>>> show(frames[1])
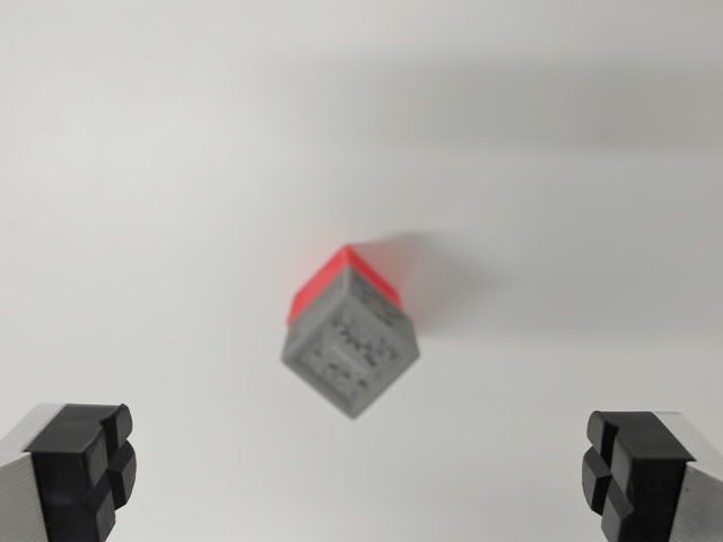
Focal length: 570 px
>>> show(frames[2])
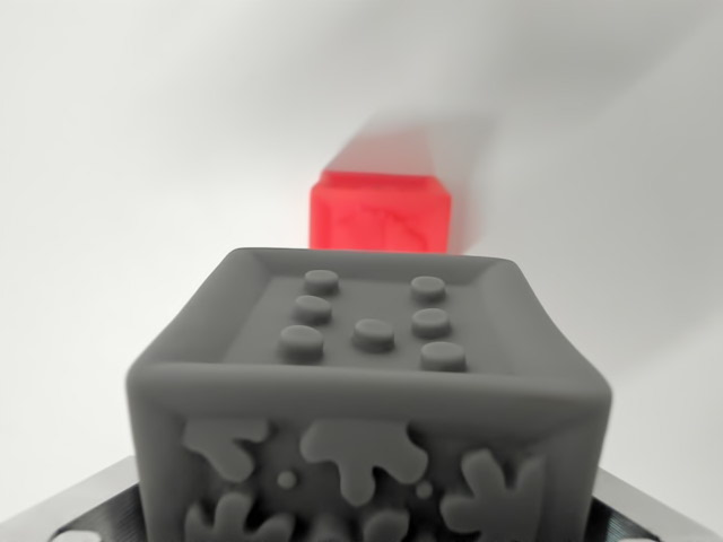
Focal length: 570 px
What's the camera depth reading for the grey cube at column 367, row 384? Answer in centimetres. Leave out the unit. 6.9
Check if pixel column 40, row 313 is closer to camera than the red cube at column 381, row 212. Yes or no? No.
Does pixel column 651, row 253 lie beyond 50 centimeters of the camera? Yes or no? No.
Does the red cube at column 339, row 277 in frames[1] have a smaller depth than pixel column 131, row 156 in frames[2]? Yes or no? No.
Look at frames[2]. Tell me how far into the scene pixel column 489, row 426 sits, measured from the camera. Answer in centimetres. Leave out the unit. 7.0
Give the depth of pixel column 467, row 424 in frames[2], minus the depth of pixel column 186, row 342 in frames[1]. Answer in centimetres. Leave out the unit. -34.5
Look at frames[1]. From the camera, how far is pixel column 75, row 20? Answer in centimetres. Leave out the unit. 34.9
